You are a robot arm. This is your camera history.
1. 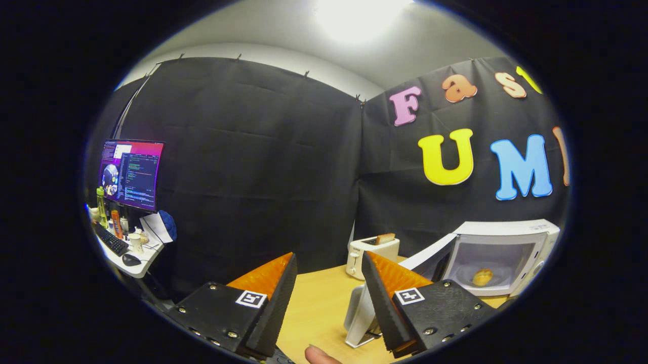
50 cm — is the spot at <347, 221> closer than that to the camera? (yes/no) No.
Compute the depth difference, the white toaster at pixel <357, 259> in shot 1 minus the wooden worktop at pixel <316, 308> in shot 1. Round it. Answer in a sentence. The depth of the white toaster at pixel <357, 259> in shot 1 exceeds that of the wooden worktop at pixel <316, 308> in shot 1 by 19 cm.
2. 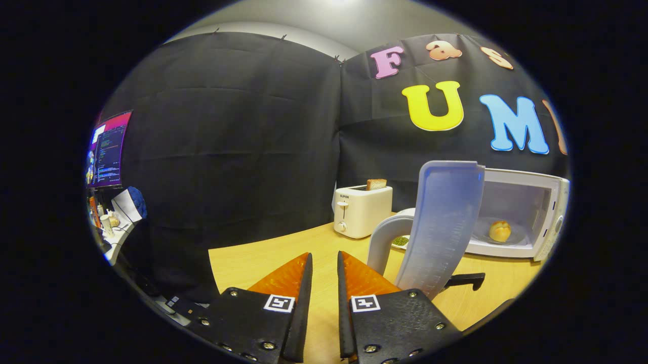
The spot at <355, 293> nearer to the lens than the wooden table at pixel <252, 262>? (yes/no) Yes.
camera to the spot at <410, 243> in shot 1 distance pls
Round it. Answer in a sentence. The camera sees the spot at <410, 243> in shot 1 at a depth of 73 cm.
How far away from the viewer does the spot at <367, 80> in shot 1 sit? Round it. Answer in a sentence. The range from the camera to the spot at <367, 80> in shot 1 is 189 cm.
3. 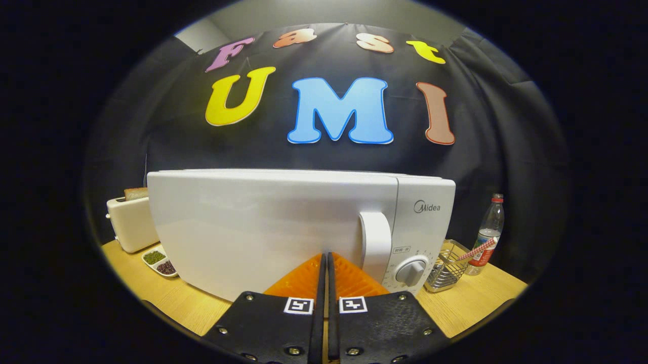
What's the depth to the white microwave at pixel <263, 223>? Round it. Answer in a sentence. Along the camera's viewing axis, the white microwave at pixel <263, 223> is 13 cm out.
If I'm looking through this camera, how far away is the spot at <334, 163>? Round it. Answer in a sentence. The camera is separated from the spot at <334, 163> by 47 cm.
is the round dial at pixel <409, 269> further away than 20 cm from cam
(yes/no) No.
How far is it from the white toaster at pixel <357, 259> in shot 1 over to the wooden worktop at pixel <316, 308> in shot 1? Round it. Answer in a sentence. The vector from the white toaster at pixel <357, 259> in shot 1 to the wooden worktop at pixel <316, 308> in shot 1 has a length of 25 cm.
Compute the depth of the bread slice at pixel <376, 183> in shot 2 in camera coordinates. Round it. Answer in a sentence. The scene depth at the bread slice at pixel <376, 183> in shot 2 is 50 cm.
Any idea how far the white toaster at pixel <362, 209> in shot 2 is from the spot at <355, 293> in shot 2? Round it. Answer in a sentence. The estimated distance from the spot at <355, 293> in shot 2 to the white toaster at pixel <362, 209> in shot 2 is 38 cm.
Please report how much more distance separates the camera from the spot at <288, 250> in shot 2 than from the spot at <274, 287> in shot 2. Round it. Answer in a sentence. Along the optical axis, the spot at <288, 250> in shot 2 is offset behind the spot at <274, 287> in shot 2 by 31 cm.
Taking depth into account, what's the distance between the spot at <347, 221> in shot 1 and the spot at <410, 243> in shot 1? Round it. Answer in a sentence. Going straight from the spot at <347, 221> in shot 1 to the spot at <410, 243> in shot 1 covers 42 cm.
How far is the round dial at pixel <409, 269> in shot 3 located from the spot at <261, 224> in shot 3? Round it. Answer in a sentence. Between the round dial at pixel <409, 269> in shot 3 and the spot at <261, 224> in shot 3, the distance is 15 cm.
